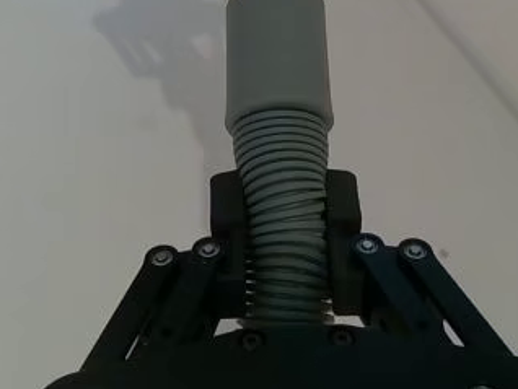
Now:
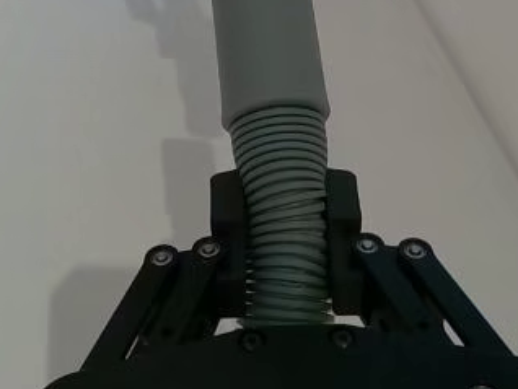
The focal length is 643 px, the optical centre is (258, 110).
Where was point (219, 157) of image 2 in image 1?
hidden
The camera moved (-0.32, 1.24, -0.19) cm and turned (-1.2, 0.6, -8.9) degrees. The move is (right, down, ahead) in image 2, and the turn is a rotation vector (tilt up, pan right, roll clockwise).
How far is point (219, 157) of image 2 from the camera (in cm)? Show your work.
Same point in image 1: hidden, so can't triangulate
Depth: about 34.2 cm
